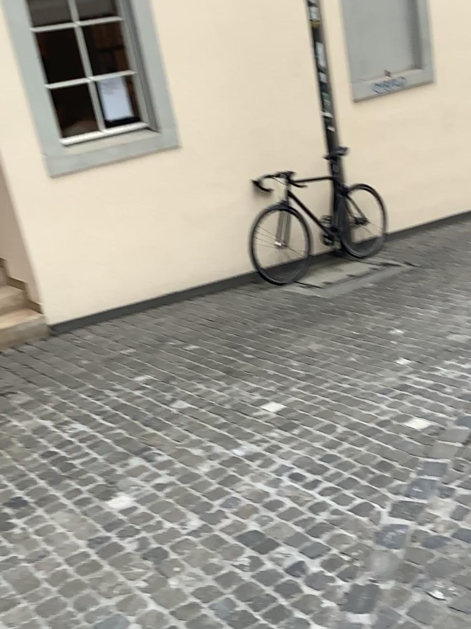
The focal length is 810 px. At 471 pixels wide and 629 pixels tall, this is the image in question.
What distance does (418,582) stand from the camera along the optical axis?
8.38 feet

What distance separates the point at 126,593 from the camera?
2.74 meters

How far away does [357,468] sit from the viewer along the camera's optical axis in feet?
11.1

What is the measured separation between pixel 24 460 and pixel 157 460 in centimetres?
69

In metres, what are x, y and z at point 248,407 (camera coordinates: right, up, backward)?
(0.07, -0.49, -4.21)

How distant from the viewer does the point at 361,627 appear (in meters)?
2.39

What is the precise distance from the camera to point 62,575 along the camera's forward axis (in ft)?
9.56

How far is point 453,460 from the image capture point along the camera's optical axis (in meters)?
3.32

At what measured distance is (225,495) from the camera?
334cm

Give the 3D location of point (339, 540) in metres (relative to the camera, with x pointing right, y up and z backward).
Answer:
(0.37, -0.82, -2.88)

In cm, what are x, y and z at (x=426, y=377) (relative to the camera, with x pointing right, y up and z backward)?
(103, -34, -429)

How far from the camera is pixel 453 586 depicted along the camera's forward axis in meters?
2.50

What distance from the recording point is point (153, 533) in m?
3.12
